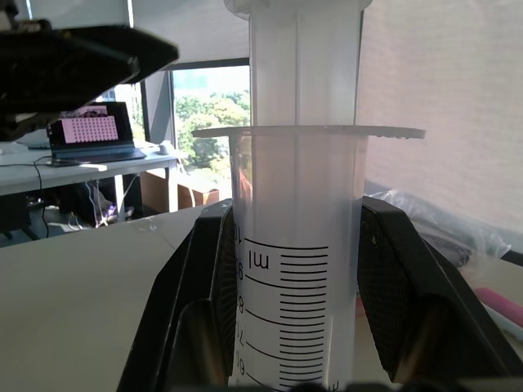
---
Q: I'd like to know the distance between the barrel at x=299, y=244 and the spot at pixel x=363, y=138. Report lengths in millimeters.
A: 30 millimetres.
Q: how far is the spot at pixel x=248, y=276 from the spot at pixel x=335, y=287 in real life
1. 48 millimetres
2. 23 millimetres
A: 2
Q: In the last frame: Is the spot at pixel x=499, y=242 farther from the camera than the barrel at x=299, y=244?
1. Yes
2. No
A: 1
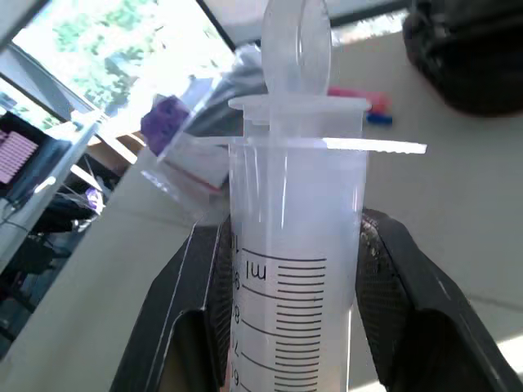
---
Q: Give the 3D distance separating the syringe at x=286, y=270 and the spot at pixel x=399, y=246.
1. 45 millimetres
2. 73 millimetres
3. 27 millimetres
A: 3
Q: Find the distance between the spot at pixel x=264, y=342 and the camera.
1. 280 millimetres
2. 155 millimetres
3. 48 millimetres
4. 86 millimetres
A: 4
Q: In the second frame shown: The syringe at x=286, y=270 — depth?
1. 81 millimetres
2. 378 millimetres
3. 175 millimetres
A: 1
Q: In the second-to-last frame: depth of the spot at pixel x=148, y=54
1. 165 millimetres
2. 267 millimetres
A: 1
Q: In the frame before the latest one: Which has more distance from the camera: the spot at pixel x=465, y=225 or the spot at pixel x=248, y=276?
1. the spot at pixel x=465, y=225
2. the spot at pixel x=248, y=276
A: 1
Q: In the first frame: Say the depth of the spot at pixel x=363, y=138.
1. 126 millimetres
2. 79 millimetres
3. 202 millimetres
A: 2
